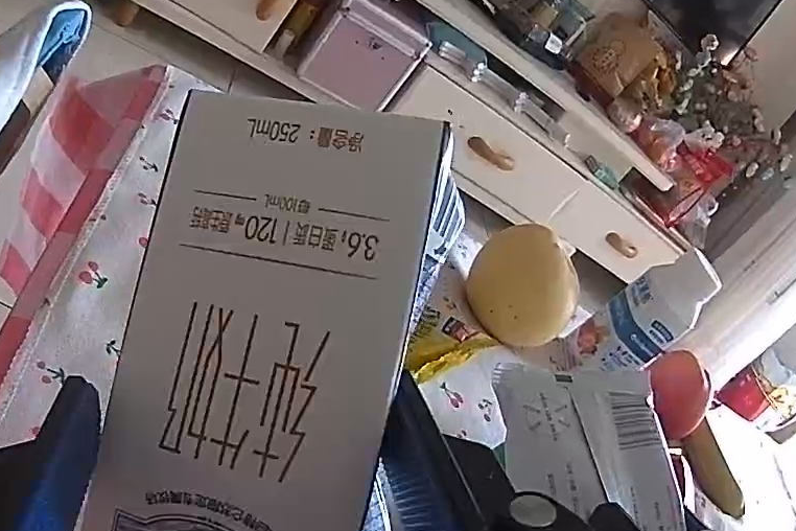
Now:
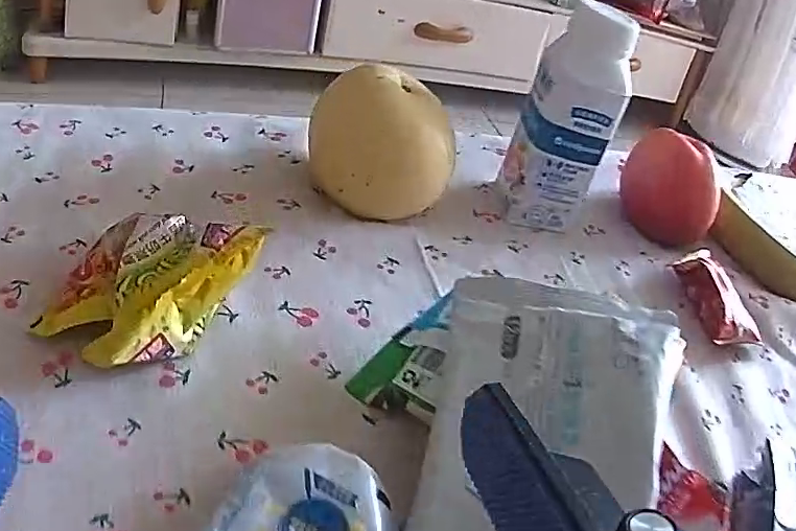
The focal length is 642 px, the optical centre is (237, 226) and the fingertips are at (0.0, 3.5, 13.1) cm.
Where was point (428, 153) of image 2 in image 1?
[564, 313]
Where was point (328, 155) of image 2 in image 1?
[496, 283]
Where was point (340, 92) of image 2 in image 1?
[516, 239]
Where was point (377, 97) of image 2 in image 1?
[554, 260]
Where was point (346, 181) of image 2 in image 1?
[499, 307]
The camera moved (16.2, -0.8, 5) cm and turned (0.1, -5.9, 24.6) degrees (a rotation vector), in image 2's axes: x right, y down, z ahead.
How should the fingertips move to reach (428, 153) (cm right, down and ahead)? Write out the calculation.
In image 1: (564, 313)
Lens distortion: too large to triangulate
Depth ≈ 31.4 cm
Right of the camera ≈ 9.7 cm
Down from the camera ≈ -3.7 cm
From the fingertips = (right, down, depth) − fingertips = (9.7, -3.7, 31.4) − (0.0, 3.5, 13.1) = (9.7, -7.2, 18.3) cm
Between the fingers? no
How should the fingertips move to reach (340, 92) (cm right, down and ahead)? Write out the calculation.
In image 1: (516, 239)
Lens distortion: too large to triangulate
Depth ≈ 32.4 cm
Right of the camera ≈ 5.3 cm
Down from the camera ≈ -6.9 cm
From the fingertips = (right, down, depth) − fingertips = (5.3, -6.9, 32.4) − (0.0, 3.5, 13.1) = (5.3, -10.4, 19.3) cm
Between the fingers? no
